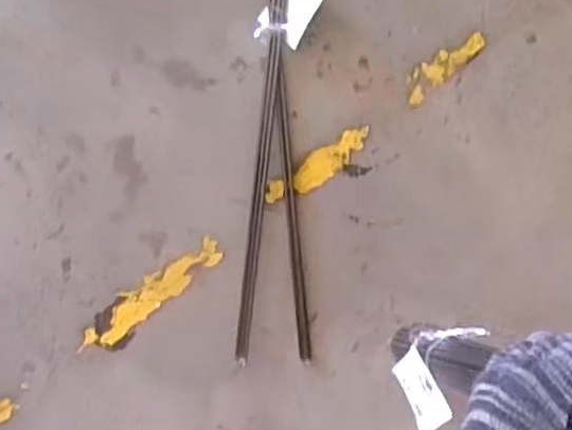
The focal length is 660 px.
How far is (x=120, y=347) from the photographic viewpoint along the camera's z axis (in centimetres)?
89.0

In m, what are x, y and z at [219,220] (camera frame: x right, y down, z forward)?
(-0.089, 0.008, 0.894)

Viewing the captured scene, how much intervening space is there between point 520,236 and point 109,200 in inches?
22.14

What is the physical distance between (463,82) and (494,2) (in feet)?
0.39

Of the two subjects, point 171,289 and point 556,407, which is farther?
point 171,289

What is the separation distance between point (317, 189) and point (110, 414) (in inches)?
16.02

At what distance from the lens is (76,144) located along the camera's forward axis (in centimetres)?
91.6

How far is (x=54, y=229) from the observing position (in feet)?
2.98

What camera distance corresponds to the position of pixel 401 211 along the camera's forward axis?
89.2 cm

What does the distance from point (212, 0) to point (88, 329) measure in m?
0.48

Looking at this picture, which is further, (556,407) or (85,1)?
(85,1)

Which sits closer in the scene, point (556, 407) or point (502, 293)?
point (556, 407)

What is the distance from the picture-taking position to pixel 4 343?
0.90 metres

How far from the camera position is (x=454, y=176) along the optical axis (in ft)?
2.93

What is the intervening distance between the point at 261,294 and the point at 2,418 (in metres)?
0.39

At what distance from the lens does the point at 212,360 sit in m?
0.88

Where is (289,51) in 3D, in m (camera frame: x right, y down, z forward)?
(0.005, -0.223, 0.891)

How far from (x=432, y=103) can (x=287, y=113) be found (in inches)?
7.88

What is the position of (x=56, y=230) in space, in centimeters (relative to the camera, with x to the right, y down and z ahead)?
(-31.4, 2.1, 90.9)

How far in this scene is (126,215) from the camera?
0.90 metres

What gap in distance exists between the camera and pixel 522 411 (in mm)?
316
